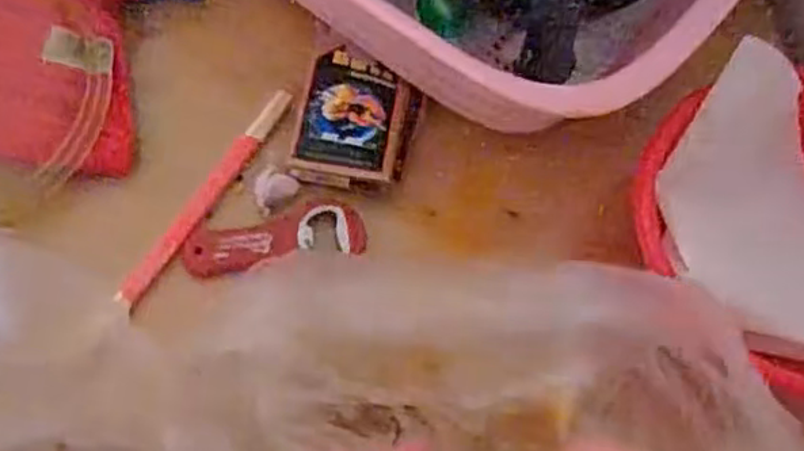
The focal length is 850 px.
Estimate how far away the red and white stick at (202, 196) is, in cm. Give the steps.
Edge pixels: (288, 93), (119, 307)
Real size: about 15.2 cm
Apparent size = sqrt((288 - 119)^2 + (307 - 93)^2) = 273 px
Distance = focal length * real size / apparent size = 850 * 15.2 / 273 = 47.3 cm
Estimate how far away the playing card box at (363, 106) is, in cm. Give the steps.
Edge pixels: (355, 46), (311, 183)
Real size: about 8.2 cm
Apparent size = sqrt((355 - 311)^2 + (183 - 46)^2) = 144 px
Distance = focal length * real size / apparent size = 850 * 8.2 / 144 = 48.4 cm
